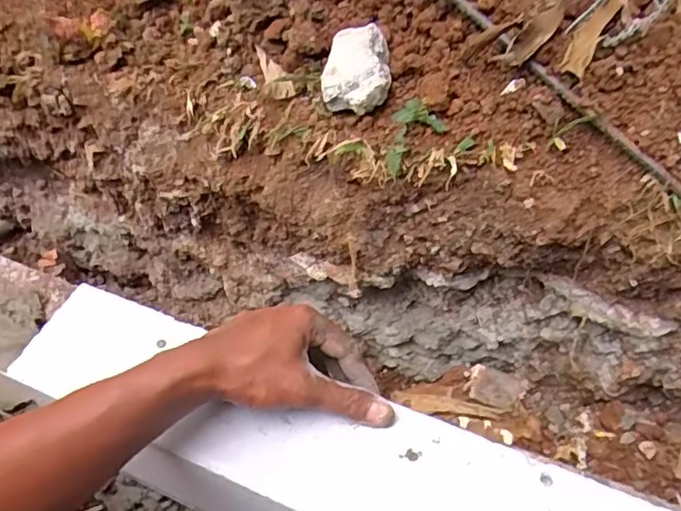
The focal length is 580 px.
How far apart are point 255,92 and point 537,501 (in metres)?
0.509

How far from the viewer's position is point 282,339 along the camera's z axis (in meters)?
0.417

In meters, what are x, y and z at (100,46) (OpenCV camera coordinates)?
(-0.303, -0.264, 0.735)

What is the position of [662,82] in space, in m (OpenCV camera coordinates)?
(0.302, -0.162, 0.546)

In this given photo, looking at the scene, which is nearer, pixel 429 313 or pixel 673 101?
pixel 673 101

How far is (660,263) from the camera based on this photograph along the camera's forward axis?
23.12 inches

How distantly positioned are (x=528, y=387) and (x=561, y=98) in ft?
1.434

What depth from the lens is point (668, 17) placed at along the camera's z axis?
0.560 meters

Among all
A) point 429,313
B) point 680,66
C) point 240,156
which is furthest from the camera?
point 429,313

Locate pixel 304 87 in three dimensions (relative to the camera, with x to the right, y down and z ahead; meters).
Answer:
(-0.041, -0.191, 0.662)

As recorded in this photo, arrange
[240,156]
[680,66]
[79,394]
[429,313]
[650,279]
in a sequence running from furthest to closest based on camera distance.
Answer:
[429,313]
[240,156]
[650,279]
[680,66]
[79,394]

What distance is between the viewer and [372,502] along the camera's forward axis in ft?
1.285

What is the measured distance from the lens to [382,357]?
34.98 inches

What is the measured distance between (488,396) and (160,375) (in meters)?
0.571

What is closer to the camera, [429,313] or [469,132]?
[469,132]

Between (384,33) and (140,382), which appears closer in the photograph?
(140,382)

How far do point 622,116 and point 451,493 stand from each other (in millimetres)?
393

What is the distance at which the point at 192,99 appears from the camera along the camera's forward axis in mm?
702

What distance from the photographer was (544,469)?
0.402m

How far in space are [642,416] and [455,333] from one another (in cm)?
26.7

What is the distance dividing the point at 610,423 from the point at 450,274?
30.1 centimetres

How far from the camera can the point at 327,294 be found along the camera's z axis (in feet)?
2.681

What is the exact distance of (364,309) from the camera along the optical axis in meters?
0.836
